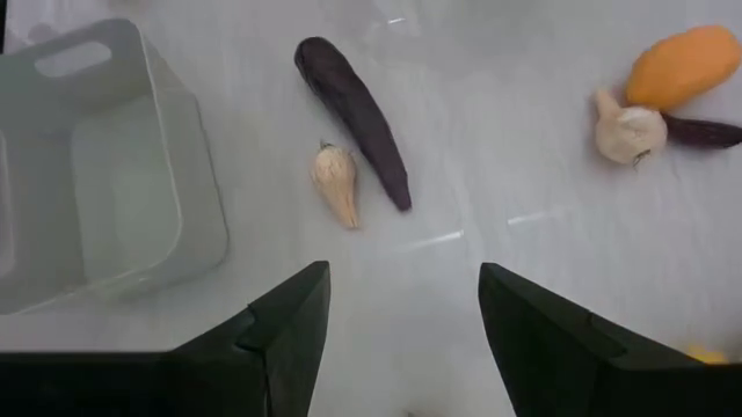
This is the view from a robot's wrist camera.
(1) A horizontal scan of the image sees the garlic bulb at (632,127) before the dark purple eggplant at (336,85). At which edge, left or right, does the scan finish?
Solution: left
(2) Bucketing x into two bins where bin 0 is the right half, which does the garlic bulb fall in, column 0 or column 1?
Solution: column 0
